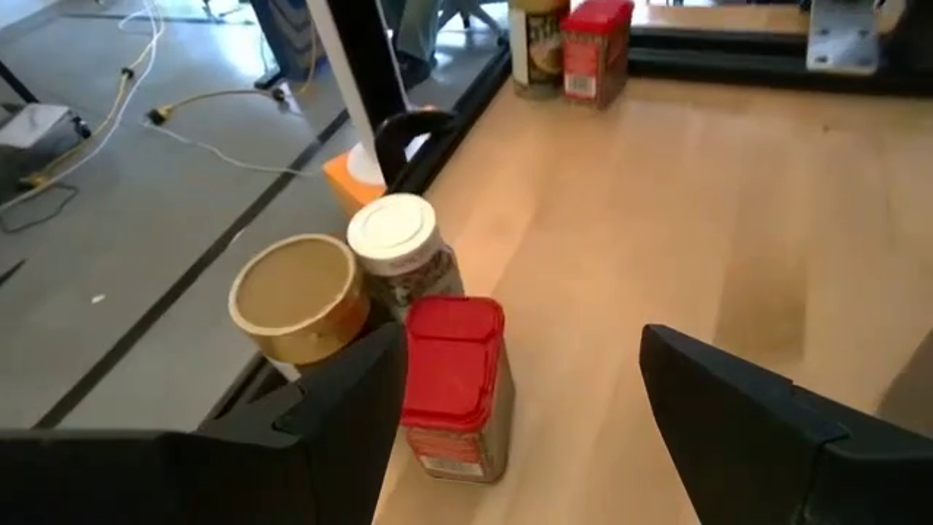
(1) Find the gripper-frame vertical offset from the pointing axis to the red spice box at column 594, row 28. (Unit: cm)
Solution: 11.1 centimeters up
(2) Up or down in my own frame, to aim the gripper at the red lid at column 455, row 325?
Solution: down
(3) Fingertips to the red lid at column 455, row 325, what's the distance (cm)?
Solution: around 11.0 centimeters
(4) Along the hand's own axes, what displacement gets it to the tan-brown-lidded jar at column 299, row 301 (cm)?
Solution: 8.6 centimeters left / 2.9 centimeters down / 9.3 centimeters forward
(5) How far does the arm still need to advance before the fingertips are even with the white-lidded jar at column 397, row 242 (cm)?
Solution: around 11.5 centimeters
